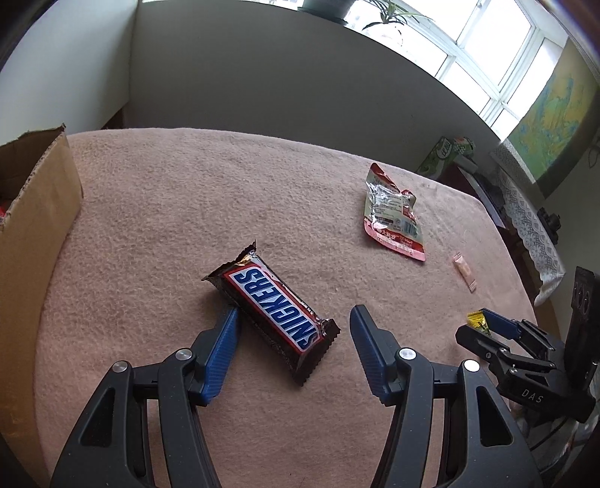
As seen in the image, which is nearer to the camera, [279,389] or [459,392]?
[459,392]

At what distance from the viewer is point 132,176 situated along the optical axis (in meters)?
0.148

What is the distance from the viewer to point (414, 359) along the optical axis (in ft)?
0.230

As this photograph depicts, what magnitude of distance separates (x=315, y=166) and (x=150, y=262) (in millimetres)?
179

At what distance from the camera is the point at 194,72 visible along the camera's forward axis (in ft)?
1.447

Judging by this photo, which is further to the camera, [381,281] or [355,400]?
[381,281]

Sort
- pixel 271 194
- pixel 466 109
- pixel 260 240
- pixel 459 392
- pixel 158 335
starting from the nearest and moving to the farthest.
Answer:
pixel 459 392
pixel 158 335
pixel 260 240
pixel 271 194
pixel 466 109

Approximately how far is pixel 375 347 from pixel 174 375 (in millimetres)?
75

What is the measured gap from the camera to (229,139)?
8.29 inches

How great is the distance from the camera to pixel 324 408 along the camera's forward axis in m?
0.104

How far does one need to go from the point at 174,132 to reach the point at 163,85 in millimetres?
484

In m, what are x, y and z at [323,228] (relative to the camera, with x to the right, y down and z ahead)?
(0.022, -0.017, 0.181)

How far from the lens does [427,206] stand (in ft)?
0.875

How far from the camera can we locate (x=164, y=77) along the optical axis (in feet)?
1.388

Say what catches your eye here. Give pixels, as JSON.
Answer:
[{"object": "cardboard box", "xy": [36, 203]}]

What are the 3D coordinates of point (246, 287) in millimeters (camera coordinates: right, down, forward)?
(-25, 19, 114)

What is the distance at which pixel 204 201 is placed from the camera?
15.8cm

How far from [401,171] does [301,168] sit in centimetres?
17.3
